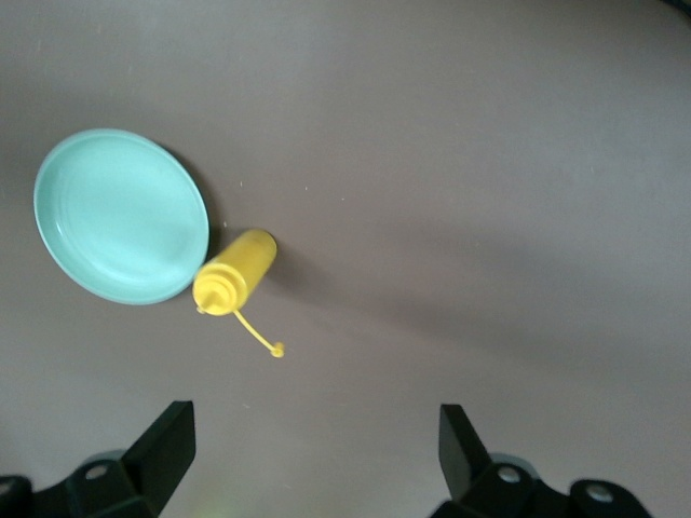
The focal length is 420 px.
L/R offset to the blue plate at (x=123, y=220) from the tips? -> 24.9 cm left.
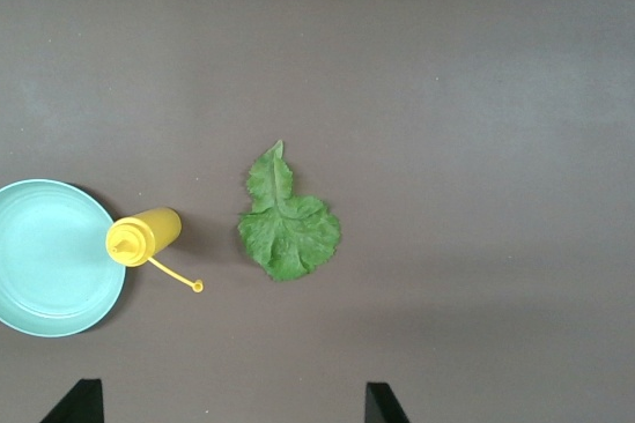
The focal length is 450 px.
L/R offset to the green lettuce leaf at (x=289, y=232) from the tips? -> 4.2 cm right.
